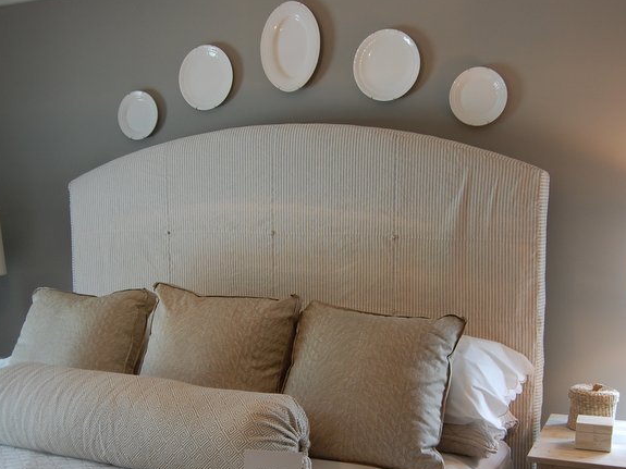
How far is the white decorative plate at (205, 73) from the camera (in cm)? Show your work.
Edge pixels: (206, 44), (205, 110)
Actual size ≈ 25.6 cm
Apparent size = √((206 − 205)² + (110 − 44)²) = 66 px
Focal length ≈ 760 px
Depth = focal length × actual size / apparent size = 760 × 25.6 / 66 = 294.8 cm
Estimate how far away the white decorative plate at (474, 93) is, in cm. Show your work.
Edge pixels: (479, 66), (479, 127)
Actual size ≈ 19.9 cm
Apparent size = 127 − 66 = 61 px
Depth = focal length × actual size / apparent size = 760 × 19.9 / 61 = 247.9 cm
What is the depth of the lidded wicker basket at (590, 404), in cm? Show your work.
Edge pixels: (568, 399), (618, 399)
Actual size ≈ 14.3 cm
Apparent size = 618 − 568 = 50 px
Depth = focal length × actual size / apparent size = 760 × 14.3 / 50 = 217.4 cm
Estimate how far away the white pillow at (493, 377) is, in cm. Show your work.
Edge pixels: (483, 338), (465, 424)
Actual size ≈ 25.0 cm
Apparent size = √((483 − 465)² + (424 − 338)²) = 88 px
Depth = focal length × actual size / apparent size = 760 × 25.0 / 88 = 215.9 cm
